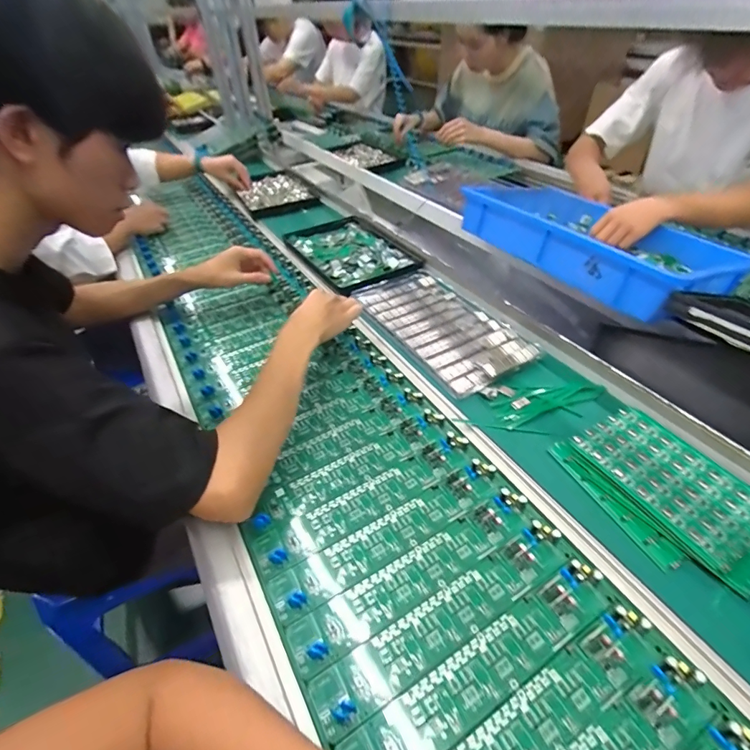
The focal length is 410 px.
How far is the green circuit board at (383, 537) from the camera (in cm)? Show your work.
Edge pixels: (265, 573), (476, 459)
Real span: about 25.7 cm
Apparent span = sqrt((476 - 265)^2 + (573 - 459)^2) = 240 px
Depth = focal length * real span / apparent span = 410 * 25.7 / 240 = 43.9 cm
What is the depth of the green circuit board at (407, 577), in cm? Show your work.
Edge pixels: (289, 647), (518, 496)
Real span: about 27.2 cm
Apparent span = sqrt((518 - 289)^2 + (647 - 496)^2) = 274 px
Depth = focal length * real span / apparent span = 410 * 27.2 / 274 = 40.7 cm
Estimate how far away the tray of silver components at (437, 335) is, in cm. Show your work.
Edge pixels: (356, 294), (539, 355)
Real span: about 32.0 cm
Apparent span = sqrt((539 - 356)^2 + (355 - 294)^2) = 193 px
Depth = focal length * real span / apparent span = 410 * 32.0 / 193 = 68.0 cm
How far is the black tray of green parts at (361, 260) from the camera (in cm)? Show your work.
Edge pixels: (284, 237), (421, 265)
Real span: about 29.5 cm
Apparent span = sqrt((421 - 284)^2 + (265 - 237)^2) = 140 px
Depth = focal length * real span / apparent span = 410 * 29.5 / 140 = 86.4 cm
